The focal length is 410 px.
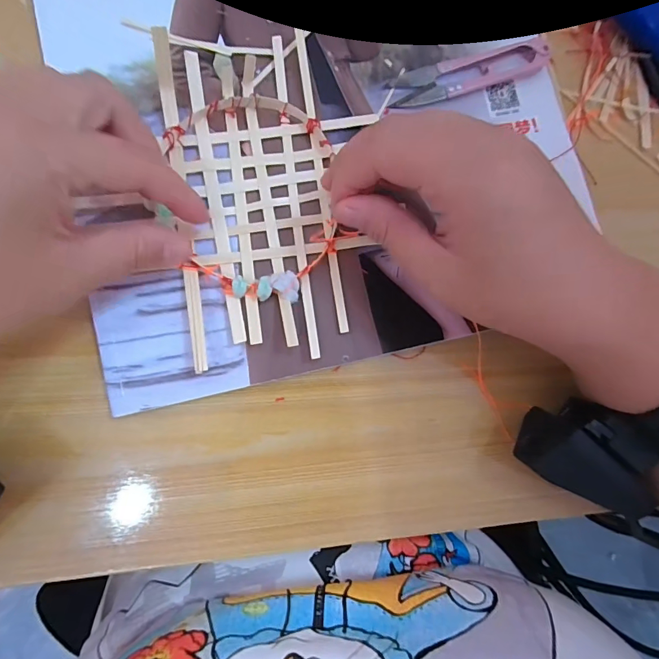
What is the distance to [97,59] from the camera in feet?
0.714

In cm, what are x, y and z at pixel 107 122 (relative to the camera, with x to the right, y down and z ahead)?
(-8.9, -8.3, 16.4)

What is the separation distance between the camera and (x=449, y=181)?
148 mm

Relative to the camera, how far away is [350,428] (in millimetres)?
225

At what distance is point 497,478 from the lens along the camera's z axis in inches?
9.18

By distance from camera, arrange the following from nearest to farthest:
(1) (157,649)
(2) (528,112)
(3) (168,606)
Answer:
(1) (157,649), (3) (168,606), (2) (528,112)

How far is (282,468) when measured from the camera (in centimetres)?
21.9

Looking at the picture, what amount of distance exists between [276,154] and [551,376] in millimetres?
201

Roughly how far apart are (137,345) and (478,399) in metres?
0.188

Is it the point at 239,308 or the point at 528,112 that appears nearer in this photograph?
the point at 239,308

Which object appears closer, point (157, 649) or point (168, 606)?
point (157, 649)

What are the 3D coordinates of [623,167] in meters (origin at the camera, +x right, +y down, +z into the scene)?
(0.187, -0.103, 0.259)

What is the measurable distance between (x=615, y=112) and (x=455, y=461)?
243 millimetres

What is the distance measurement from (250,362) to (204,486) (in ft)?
0.228

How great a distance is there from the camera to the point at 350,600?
0.191 metres

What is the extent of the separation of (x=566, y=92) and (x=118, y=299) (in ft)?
0.972

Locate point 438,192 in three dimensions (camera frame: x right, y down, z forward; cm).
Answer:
(4.0, -5.1, 15.2)

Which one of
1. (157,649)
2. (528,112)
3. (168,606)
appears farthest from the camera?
(528,112)

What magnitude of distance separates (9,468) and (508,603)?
0.245 metres

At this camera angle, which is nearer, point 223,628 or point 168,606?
point 223,628

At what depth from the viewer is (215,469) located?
216mm

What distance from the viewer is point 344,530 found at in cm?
21.9

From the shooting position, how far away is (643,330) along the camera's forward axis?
6.60 inches
